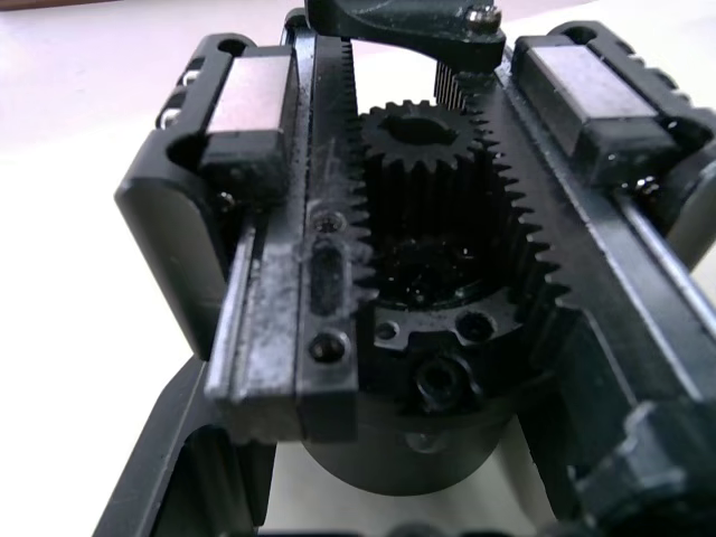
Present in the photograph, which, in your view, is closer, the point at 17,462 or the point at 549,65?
the point at 549,65

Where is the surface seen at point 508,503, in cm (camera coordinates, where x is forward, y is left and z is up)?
(7.9, -2.8, -4.3)

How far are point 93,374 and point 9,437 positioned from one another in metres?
0.019

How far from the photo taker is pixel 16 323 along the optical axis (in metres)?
0.114

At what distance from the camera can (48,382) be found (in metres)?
0.102

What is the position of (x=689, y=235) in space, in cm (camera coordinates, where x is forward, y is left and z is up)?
(5.9, -4.6, 0.4)

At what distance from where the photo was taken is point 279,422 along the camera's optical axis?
0.047 metres

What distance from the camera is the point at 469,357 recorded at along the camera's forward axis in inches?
2.27

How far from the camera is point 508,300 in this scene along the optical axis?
61mm

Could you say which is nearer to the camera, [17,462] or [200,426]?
[200,426]

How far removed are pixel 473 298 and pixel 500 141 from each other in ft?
0.075

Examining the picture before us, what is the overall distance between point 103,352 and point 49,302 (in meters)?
0.028

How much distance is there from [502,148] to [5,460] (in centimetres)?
11.3

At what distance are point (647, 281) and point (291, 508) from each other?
0.225ft

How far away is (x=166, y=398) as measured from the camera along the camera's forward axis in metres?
0.067

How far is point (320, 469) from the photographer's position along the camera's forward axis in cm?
8.4

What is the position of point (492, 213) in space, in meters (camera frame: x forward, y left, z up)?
(0.063, -0.020, 0.008)

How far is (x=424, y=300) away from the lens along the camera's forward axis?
0.068m

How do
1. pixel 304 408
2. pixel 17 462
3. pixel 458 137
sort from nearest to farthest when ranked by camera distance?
1. pixel 304 408
2. pixel 458 137
3. pixel 17 462

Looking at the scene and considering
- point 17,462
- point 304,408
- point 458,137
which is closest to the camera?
point 304,408

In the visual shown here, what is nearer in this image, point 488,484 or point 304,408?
point 304,408

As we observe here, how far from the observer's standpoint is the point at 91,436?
0.091m
